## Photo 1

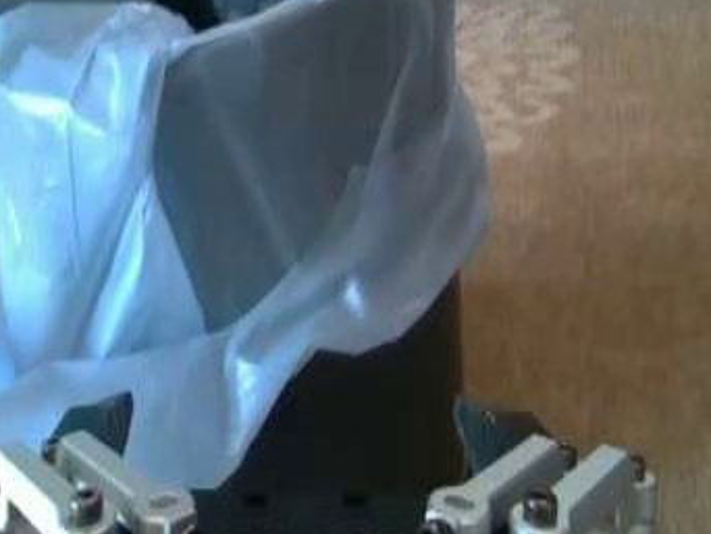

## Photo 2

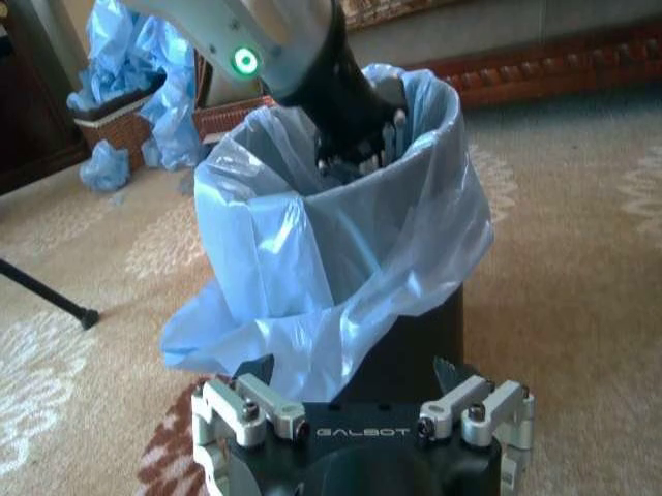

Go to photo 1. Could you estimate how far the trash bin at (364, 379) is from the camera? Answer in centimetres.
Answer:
about 31.1 centimeters
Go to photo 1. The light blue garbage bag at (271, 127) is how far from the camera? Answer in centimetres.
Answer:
about 22.0 centimeters
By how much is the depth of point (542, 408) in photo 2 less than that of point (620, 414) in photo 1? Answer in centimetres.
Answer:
7.9 centimeters
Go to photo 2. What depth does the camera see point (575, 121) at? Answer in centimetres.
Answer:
about 76.3 centimeters
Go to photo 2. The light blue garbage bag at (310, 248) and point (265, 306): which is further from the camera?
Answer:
point (265, 306)
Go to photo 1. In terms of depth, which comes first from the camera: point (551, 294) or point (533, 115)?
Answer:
point (551, 294)
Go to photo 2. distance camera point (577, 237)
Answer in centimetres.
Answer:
about 51.8 centimeters
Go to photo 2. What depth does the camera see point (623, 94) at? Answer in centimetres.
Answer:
about 79.2 centimeters
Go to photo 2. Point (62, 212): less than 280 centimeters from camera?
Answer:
yes
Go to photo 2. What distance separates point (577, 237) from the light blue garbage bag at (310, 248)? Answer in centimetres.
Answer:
about 50.2 centimeters
